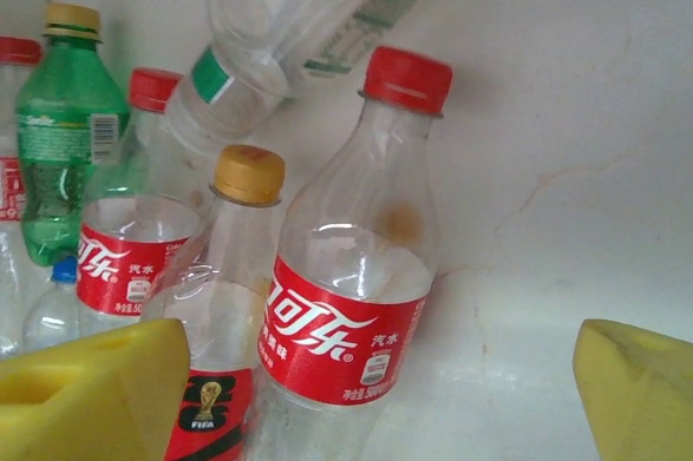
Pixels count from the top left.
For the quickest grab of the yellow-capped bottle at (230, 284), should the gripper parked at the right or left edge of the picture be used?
left
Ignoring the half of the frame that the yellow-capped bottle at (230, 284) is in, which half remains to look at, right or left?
right
